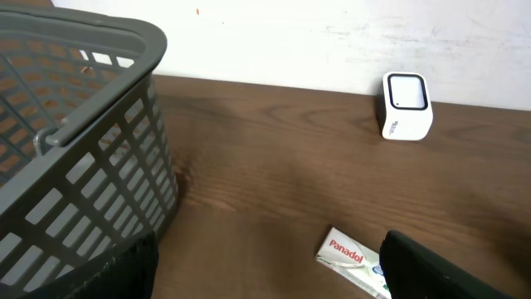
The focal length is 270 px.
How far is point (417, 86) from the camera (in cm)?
51.8
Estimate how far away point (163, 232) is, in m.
0.40
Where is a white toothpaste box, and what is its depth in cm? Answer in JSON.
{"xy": [343, 254], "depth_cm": 36.9}
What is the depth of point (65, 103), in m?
0.39
